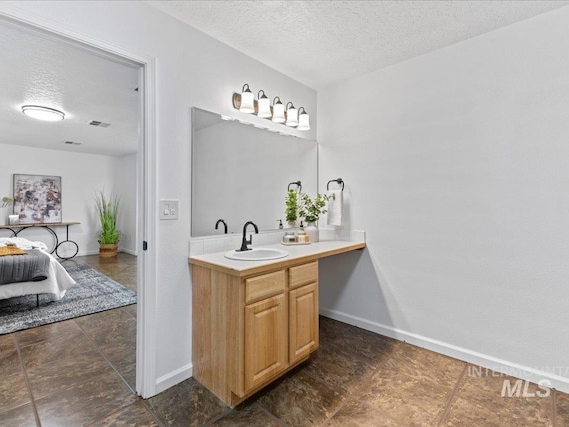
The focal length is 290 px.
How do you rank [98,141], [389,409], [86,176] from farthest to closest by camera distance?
[86,176] → [98,141] → [389,409]

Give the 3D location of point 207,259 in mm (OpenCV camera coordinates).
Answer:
(-488, 290, 1824)

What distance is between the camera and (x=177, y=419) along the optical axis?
155 cm

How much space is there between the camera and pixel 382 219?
2.64 metres

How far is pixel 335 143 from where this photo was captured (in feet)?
9.63

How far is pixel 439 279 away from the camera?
2.35m

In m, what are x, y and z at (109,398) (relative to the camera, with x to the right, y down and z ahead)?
(-1.05, 1.11, 1.70)

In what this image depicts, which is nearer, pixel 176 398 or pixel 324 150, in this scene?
pixel 176 398

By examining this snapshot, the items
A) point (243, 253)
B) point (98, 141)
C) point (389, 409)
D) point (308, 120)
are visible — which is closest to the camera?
point (389, 409)

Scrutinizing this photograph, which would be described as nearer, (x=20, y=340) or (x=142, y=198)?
(x=142, y=198)

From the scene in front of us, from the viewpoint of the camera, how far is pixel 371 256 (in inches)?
107

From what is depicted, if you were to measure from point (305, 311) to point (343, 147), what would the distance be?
5.33 feet

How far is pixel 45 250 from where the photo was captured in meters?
4.28

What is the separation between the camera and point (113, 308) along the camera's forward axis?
314cm

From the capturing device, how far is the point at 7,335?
2465mm

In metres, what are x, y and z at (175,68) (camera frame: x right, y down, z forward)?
(-0.71, -0.94, 1.86)

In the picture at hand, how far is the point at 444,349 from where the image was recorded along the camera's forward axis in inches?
91.3

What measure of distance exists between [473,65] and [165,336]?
2835mm

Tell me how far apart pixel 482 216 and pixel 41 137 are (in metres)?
6.34

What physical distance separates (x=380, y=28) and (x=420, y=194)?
1.26 meters

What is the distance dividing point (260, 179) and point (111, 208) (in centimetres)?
541

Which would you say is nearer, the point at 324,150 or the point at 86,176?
the point at 324,150

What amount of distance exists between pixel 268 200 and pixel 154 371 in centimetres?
156
